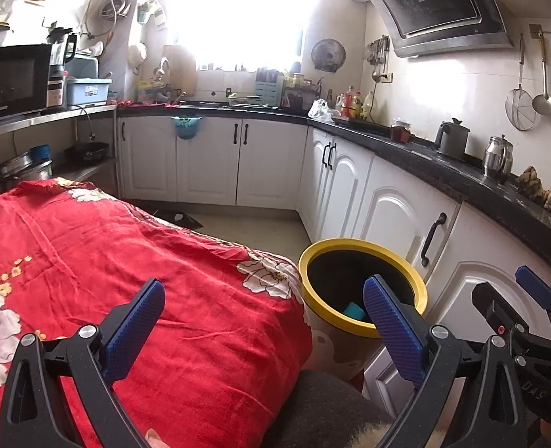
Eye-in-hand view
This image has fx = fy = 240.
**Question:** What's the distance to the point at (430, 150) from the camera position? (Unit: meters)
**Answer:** about 0.893 meters

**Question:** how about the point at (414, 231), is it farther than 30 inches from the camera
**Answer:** no

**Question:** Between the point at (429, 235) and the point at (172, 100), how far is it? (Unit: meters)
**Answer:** about 1.861 meters

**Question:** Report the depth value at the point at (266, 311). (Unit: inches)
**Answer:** about 10.5 inches

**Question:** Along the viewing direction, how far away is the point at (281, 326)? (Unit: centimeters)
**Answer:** about 26.6 centimeters

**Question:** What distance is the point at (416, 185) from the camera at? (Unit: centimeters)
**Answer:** about 51.1 centimeters

